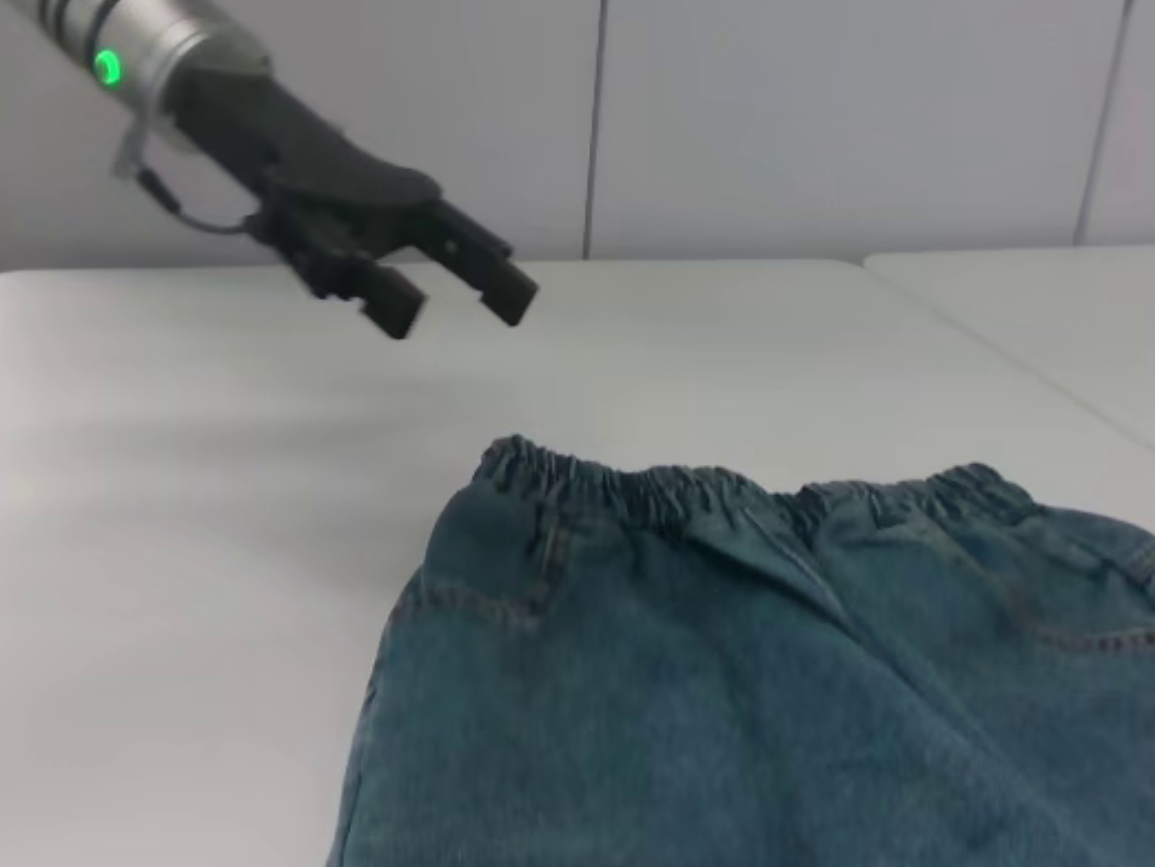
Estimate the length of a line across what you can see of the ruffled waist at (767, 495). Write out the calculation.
Real size ≈ 23.2 cm
Opposite edges: (475, 478), (1030, 512)
Size in pixels = √((1030 - 475)² + (512 - 478)²) = 556 px
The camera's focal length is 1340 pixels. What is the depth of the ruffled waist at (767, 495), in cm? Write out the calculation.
Distance from the camera = focal length · real size / size in pixels = 1340 · 23.2 / 556 = 55.9 cm
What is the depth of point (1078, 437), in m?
0.675
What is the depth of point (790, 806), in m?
0.400
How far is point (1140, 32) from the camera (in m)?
0.936
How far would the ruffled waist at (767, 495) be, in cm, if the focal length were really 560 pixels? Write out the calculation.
Distance from the camera = focal length · real size / size in pixels = 560 · 23.2 / 556 = 23.4 cm
